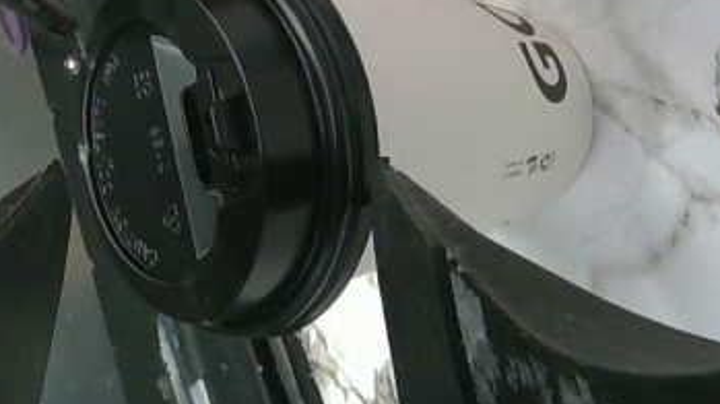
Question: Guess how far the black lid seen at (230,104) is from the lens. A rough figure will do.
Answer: 15 centimetres

